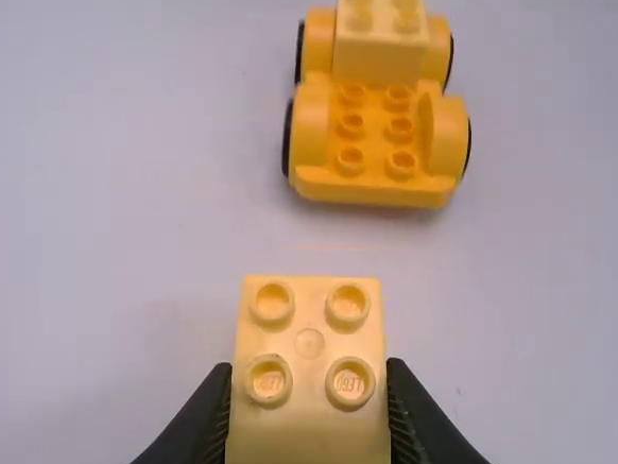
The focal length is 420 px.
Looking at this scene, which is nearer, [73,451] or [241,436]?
[241,436]

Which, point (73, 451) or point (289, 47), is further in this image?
point (289, 47)

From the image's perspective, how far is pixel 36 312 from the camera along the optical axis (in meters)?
0.124

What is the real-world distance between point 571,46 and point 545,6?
35 mm

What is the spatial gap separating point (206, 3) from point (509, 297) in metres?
0.201

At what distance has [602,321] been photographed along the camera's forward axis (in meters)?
0.129

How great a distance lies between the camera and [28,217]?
0.142 metres

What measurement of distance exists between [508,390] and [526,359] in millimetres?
12

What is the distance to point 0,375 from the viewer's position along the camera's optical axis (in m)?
0.114

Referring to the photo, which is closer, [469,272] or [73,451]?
[73,451]

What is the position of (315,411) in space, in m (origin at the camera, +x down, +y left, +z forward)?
(0.036, -0.001, 0.081)

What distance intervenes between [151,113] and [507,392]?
0.164 m

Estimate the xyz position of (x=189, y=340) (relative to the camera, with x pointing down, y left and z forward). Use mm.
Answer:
(32, 35, 121)

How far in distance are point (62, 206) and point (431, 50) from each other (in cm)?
14.2

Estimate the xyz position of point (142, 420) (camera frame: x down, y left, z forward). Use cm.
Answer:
(5.0, 4.4, 10.9)

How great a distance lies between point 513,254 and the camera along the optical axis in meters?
0.141

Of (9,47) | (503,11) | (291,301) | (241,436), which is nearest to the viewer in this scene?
(241,436)

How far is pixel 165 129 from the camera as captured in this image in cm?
16.7

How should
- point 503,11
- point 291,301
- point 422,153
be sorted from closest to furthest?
point 291,301 → point 422,153 → point 503,11

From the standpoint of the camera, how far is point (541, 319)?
0.129 meters

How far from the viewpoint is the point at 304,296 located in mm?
93

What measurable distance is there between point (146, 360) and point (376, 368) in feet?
0.226

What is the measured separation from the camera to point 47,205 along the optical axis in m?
0.144
